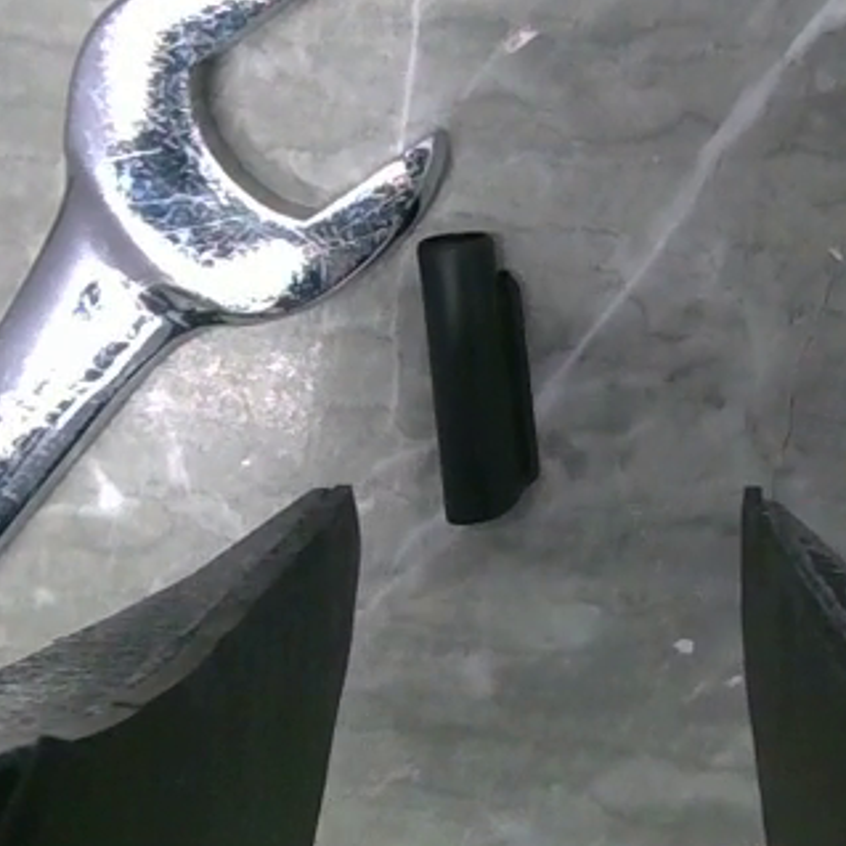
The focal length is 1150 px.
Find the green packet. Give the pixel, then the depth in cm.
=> not found
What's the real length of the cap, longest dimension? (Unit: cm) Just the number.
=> 4.3
